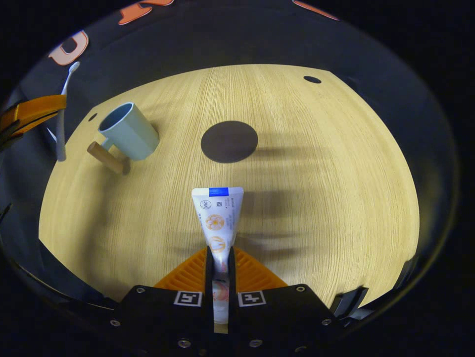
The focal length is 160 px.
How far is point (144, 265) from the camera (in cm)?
16.2
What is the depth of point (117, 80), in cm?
38.2
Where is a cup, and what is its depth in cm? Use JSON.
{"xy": [129, 133], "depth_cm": 18.8}
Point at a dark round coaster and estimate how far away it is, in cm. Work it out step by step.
Pixel: (230, 138)
Opposite edges: (201, 142), (258, 142)
Size in the image = 258 - 201 = 57 px
Physical size ≈ 8.3 cm
Distance = focal length · physical size / size in the image = 160 · 8.3 / 57 = 23.3 cm
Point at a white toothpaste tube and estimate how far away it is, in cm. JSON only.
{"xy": [217, 201], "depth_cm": 12.1}
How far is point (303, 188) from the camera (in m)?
0.172
